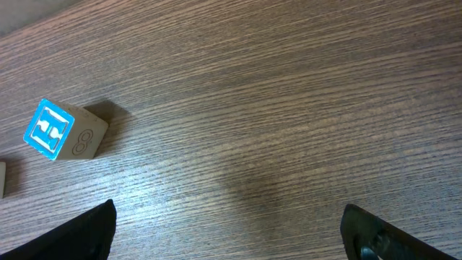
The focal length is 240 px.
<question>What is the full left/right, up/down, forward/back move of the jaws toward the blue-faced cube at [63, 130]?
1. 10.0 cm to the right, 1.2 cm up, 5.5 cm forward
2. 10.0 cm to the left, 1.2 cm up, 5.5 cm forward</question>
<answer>2</answer>
